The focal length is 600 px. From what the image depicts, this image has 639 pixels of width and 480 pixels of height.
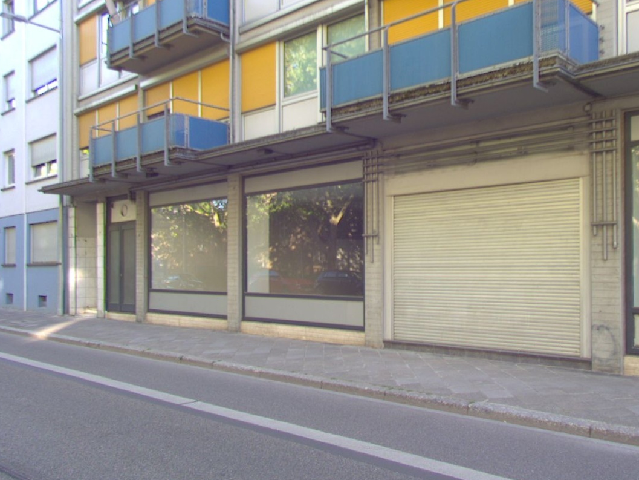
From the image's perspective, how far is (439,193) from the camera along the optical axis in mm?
9688

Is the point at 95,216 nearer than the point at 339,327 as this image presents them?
No

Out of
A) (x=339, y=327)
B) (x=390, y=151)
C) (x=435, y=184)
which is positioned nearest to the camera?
(x=435, y=184)

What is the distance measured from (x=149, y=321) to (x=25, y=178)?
30.4 ft

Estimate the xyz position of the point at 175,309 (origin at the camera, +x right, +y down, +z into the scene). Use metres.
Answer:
(-3.53, 1.65, 15.06)

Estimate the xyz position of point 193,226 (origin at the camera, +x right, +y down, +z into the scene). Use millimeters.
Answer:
(-3492, -367, 17073)

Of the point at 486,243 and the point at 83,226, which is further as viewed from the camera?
the point at 83,226

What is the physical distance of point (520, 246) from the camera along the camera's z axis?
341 inches

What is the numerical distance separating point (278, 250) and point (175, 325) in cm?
516

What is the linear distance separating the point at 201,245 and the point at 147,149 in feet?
14.8

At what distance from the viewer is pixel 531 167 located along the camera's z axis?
8567 mm

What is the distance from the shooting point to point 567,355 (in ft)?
26.6

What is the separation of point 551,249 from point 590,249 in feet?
1.87

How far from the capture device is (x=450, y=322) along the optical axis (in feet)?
31.1

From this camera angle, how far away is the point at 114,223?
17.4 m

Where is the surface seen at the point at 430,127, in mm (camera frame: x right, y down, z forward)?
(1775, -1740, 9554)

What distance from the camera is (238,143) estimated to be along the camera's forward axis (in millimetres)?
13354

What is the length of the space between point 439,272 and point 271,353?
3124 millimetres

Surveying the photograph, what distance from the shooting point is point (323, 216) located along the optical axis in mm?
20786

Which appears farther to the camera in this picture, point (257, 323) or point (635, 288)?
point (257, 323)

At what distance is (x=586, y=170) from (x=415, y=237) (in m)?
2.99

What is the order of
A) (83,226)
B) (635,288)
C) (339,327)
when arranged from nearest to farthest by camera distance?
(635,288) < (339,327) < (83,226)

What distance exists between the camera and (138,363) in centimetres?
1063
